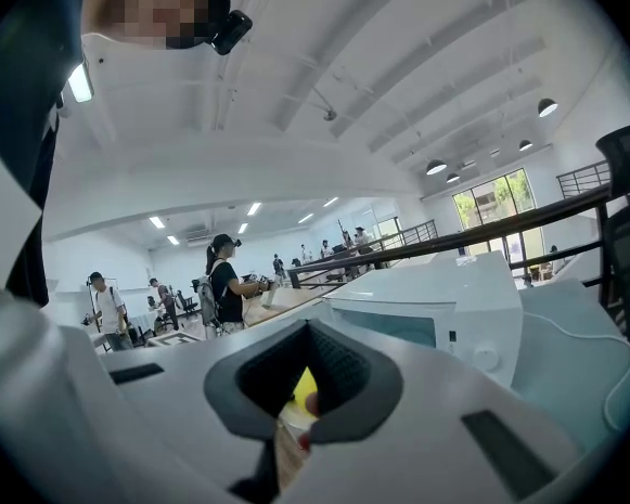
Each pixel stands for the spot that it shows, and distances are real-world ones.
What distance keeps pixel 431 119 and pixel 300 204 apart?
4.45 m

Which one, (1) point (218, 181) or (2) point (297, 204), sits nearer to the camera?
(1) point (218, 181)

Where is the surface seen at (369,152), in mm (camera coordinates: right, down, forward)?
(1621, -2914, 4208)

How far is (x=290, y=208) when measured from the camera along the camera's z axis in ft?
15.92

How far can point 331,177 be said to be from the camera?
324.4 cm

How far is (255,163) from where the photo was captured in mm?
2381

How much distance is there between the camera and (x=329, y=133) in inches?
133.54

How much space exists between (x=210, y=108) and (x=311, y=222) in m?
3.81

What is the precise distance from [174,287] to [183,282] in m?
0.40

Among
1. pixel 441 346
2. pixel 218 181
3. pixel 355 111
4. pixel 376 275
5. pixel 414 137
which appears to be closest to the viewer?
pixel 441 346

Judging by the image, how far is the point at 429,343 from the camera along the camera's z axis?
0.38 meters

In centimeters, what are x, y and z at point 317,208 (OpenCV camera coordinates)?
(7.1, -134.2, 494.3)

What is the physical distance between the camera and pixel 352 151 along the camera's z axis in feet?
12.51

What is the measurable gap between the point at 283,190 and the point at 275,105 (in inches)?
60.56

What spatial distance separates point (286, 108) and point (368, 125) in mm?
2110

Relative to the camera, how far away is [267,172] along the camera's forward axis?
2.48 metres

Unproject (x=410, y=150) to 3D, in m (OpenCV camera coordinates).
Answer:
(3.077, -3.195, 4.249)

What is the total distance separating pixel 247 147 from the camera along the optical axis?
2.32m

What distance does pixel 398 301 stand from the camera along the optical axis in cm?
29.6

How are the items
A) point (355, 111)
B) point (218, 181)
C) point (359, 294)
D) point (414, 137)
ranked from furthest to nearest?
point (414, 137)
point (355, 111)
point (218, 181)
point (359, 294)

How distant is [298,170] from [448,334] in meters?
3.13

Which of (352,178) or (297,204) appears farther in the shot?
(297,204)
